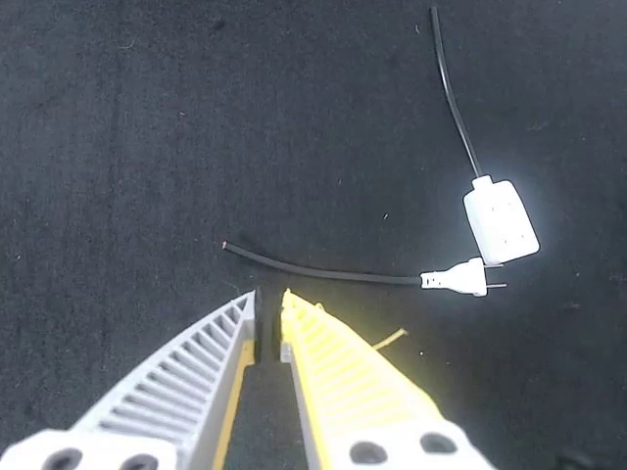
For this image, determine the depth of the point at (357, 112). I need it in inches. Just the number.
11.5
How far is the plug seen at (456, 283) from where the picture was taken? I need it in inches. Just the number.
11.0
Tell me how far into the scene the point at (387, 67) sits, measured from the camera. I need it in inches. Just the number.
11.8
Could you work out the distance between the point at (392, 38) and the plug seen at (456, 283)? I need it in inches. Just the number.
6.6
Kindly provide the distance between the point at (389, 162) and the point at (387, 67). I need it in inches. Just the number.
2.6
